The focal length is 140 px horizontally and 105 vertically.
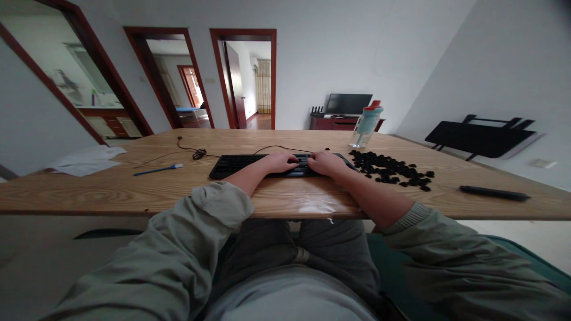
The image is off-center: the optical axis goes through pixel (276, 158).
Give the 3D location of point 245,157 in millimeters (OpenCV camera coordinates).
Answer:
(-106, -5, 467)

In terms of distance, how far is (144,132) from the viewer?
2.29 m

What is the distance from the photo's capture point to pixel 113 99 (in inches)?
91.47

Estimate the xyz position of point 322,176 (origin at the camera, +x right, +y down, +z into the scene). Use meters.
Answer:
(0.129, 0.068, 0.385)

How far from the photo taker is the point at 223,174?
387 mm

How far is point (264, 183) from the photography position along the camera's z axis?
0.36 meters

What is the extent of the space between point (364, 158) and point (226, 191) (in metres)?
0.49

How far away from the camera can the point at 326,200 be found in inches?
12.06

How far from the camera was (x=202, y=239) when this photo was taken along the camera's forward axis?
19.4 cm

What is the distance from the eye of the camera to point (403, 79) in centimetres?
192.5

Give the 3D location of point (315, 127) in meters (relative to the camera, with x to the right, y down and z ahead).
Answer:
(0.677, -0.718, 2.381)

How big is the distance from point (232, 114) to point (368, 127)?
2.59 m

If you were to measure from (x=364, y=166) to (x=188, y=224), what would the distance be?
19.20 inches

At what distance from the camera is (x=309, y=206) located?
0.946 ft

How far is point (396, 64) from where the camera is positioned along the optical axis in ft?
5.98
